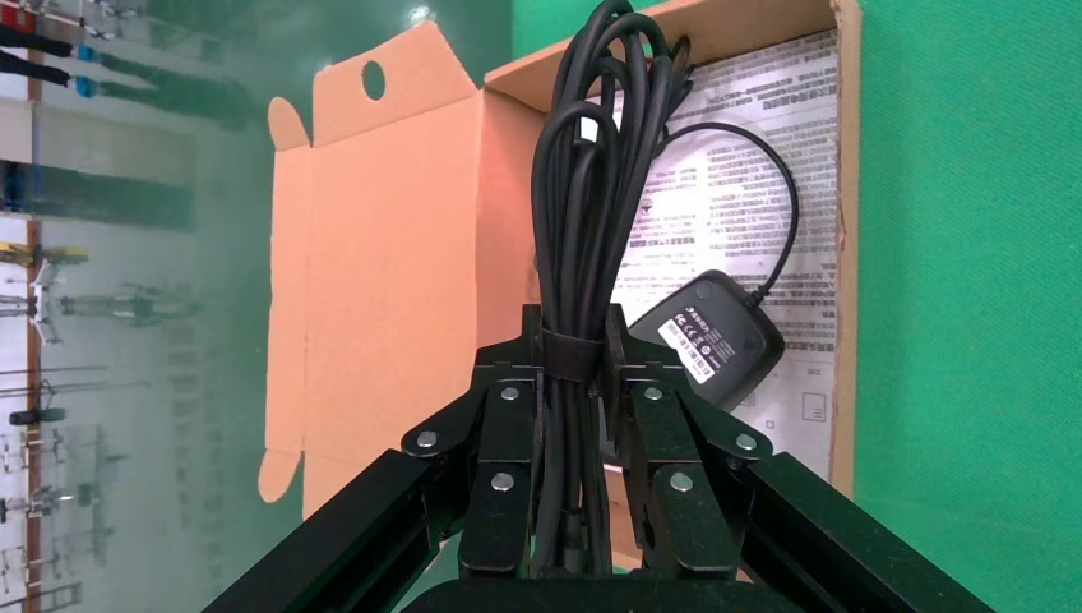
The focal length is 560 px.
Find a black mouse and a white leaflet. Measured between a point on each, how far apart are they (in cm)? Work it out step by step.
Black mouse: at (711, 337), depth ≈ 23.1 cm
White leaflet: at (754, 178), depth ≈ 23.6 cm
Difference in the image plane ≈ 7.1 cm
Depth difference = 23.6 - 23.1 = 0.5 cm
Distance = √(difference in the image plane² + depth difference²) = √(7.1² + 0.5²) = 7.1 cm
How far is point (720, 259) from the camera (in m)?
0.246
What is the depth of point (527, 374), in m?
0.134
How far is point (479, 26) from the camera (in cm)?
34.7
